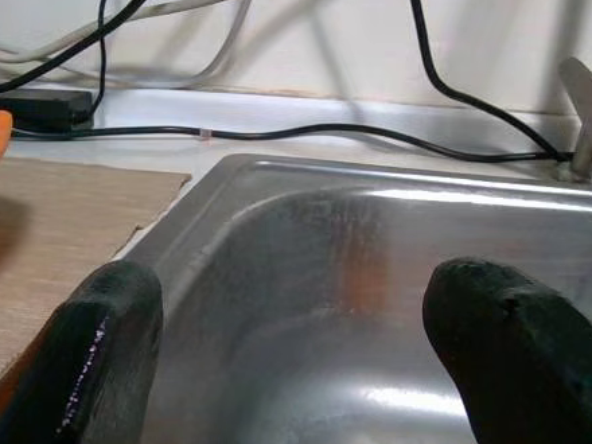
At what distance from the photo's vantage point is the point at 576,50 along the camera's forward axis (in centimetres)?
43.2

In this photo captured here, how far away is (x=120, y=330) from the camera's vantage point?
7.4 centimetres

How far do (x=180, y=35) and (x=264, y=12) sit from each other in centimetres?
7.4

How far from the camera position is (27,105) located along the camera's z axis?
16.83 inches

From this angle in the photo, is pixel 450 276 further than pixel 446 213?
No

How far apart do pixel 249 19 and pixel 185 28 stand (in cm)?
5.6

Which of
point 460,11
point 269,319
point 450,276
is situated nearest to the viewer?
point 450,276

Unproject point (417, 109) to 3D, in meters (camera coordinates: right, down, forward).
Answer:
(0.098, -0.092, 0.456)

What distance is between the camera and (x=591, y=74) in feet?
1.139

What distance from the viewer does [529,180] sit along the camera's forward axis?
0.389 m

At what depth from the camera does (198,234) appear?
0.916 ft

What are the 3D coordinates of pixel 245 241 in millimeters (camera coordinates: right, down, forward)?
(-30, 11, 313)

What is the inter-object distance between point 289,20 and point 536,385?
1.378 feet

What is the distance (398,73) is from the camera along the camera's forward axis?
45.4cm

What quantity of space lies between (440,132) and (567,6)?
0.125m

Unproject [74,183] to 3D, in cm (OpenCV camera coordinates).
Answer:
(-14.0, -2.4, 33.2)

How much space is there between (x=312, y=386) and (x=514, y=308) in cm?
32.0

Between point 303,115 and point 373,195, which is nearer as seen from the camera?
point 373,195

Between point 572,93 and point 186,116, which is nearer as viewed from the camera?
point 572,93

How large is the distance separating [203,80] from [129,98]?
6.7 centimetres

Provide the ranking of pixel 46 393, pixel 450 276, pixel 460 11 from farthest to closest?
pixel 460 11 → pixel 450 276 → pixel 46 393

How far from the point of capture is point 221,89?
0.475 m

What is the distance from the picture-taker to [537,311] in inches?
3.04
